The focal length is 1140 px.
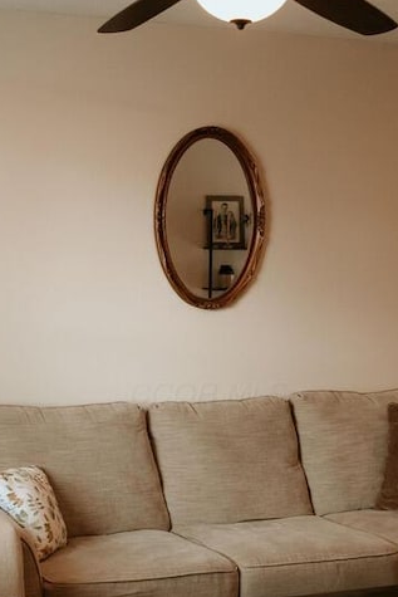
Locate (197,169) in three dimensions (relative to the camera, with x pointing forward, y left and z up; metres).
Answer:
(4.96, 0.01, 0.55)

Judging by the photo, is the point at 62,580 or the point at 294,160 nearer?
the point at 62,580

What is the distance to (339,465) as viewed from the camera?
479 cm

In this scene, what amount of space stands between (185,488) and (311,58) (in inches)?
78.9

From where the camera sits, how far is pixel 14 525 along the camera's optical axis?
3.46m

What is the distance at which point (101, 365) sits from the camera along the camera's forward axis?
15.7ft

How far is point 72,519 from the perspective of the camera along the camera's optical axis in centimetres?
427

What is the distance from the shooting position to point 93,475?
14.3 feet

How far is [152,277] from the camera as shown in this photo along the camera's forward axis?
4.88 m

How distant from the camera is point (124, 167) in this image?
483 centimetres

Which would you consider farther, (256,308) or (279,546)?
(256,308)

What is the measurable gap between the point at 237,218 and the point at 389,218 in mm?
769

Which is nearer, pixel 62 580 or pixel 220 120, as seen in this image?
pixel 62 580

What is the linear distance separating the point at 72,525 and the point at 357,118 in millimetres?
2280

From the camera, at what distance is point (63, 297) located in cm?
472

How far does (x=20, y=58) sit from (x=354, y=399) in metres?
2.01

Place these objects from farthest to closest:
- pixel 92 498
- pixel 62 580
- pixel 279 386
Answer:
pixel 279 386 > pixel 92 498 > pixel 62 580

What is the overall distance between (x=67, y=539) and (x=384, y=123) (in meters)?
2.44

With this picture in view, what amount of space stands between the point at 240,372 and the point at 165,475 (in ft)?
2.31

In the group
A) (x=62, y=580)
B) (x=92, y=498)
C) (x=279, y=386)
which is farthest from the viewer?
(x=279, y=386)

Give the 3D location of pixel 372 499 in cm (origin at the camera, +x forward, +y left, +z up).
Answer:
(478, -73, -85)

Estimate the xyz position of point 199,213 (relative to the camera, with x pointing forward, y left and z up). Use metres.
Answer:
(4.98, 0.00, 0.37)

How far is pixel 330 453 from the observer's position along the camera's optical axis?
15.8ft
